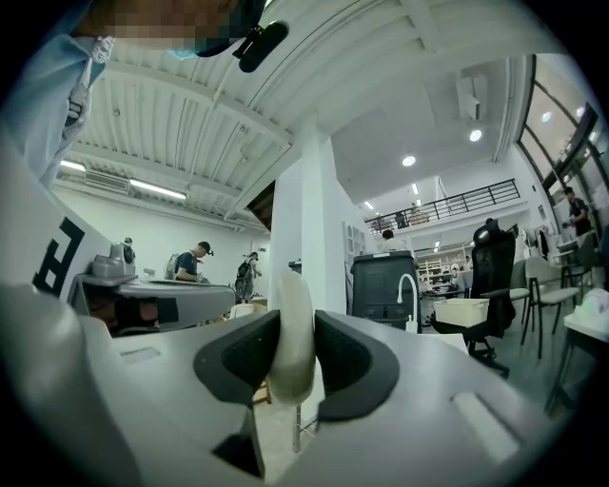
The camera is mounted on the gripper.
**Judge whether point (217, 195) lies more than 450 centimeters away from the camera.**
Nope

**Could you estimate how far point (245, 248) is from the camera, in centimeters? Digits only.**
411.0

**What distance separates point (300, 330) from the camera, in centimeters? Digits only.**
8.8

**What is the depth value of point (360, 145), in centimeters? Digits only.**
411.7

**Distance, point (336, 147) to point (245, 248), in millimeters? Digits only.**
4429

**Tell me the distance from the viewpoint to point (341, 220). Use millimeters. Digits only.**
1085

